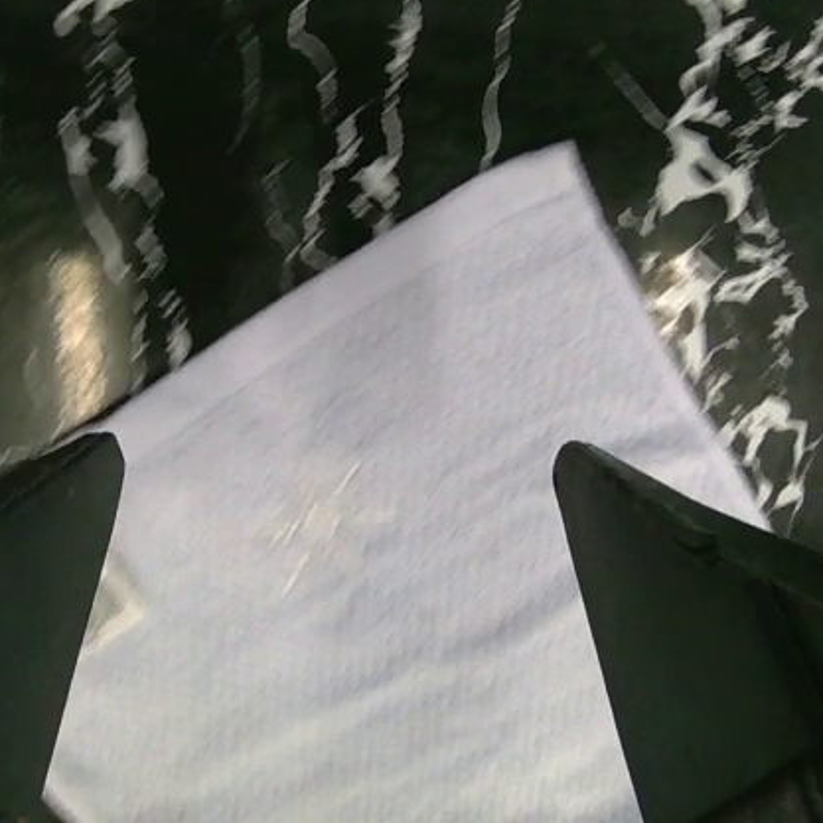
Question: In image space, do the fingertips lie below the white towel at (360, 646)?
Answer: No.

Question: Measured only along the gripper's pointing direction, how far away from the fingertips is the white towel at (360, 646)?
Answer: 6 mm.

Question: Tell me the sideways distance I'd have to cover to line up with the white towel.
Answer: Right by 6 mm.

